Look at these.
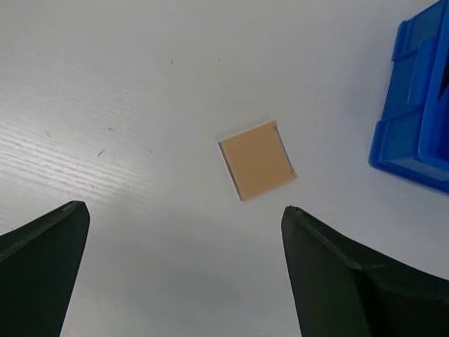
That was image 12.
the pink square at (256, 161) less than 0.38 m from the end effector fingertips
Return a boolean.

True

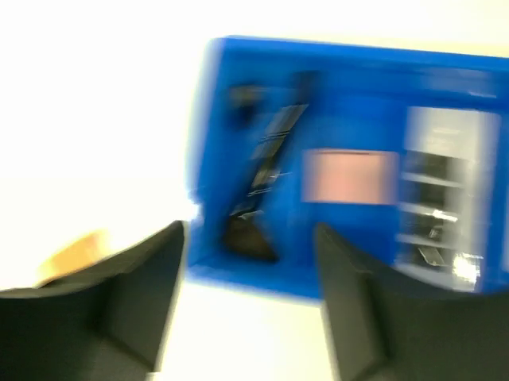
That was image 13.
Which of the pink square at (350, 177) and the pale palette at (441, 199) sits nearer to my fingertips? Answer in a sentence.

Comparing the pink square at (350, 177) with the pale palette at (441, 199), the fingertips are nearer to the pink square.

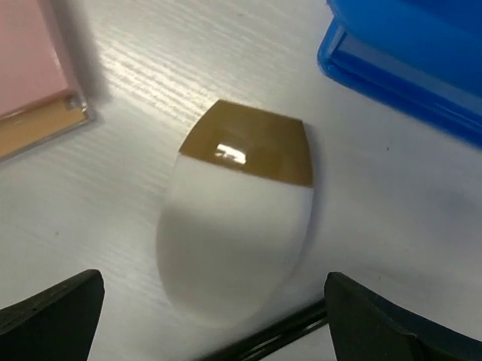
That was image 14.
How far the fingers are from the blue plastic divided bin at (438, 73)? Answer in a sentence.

The blue plastic divided bin at (438, 73) lies roughly 0.100 m from the fingertips.

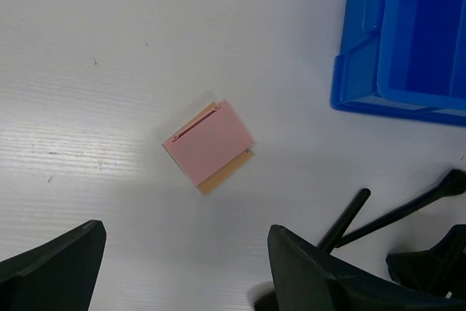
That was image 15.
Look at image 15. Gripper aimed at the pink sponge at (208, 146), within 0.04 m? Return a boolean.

False

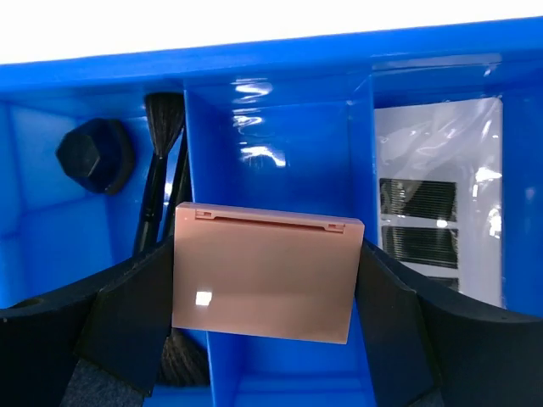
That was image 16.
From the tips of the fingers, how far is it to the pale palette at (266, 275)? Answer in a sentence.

The pale palette at (266, 275) is located 0.021 m from the end effector's fingertips.

